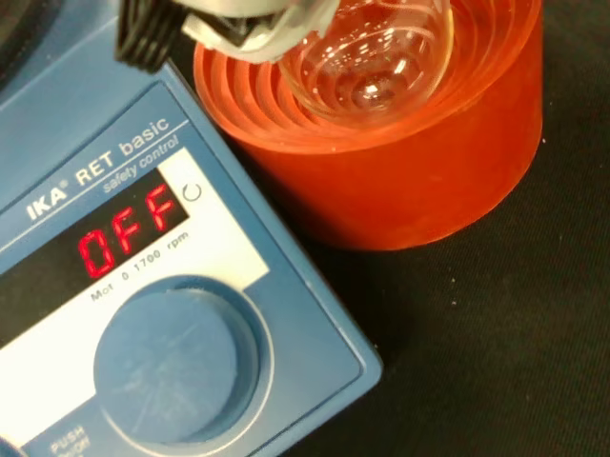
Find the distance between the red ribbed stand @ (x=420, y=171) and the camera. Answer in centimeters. It's about 14.2 cm away.
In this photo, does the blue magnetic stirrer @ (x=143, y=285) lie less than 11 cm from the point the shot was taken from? No.
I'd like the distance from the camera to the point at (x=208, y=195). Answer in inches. 5.6 in.
